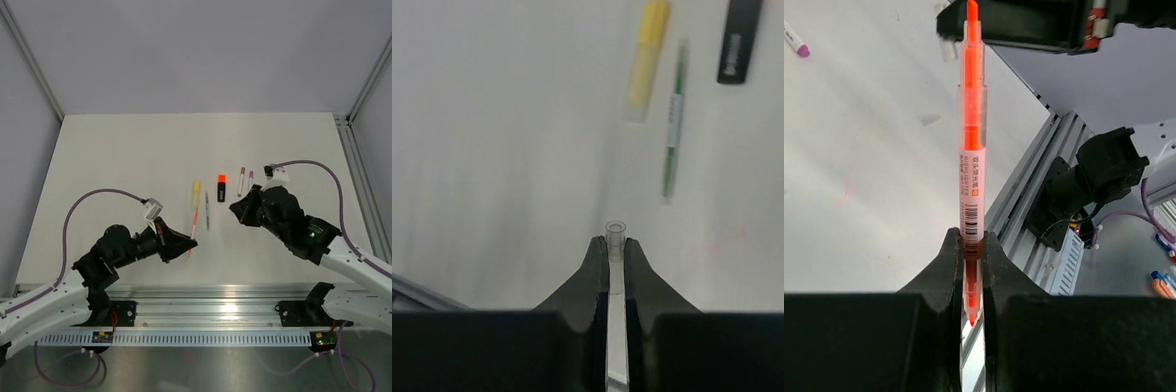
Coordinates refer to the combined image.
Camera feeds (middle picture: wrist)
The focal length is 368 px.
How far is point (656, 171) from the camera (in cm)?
34.4
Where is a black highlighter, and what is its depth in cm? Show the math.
Position in the image: (742, 28)
Edges: (726, 24), (756, 30)
Apparent size = √((756 - 726)² + (30 - 24)²) = 31 px
True size ≈ 2.5 cm
Depth = focal length · true size / apparent size = 368 · 2.5 / 31 = 29.7 cm
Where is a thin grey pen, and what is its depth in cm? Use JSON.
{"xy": [673, 145], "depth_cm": 33.3}
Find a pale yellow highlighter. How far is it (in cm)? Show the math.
Position in the image: (647, 61)
Edges: (634, 58), (657, 62)
Apparent size = √((657 - 634)² + (62 - 58)²) = 23 px
True size ≈ 2.3 cm
Depth = focal length · true size / apparent size = 368 · 2.3 / 23 = 36.8 cm
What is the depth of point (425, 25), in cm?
56.6
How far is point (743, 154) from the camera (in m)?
0.304
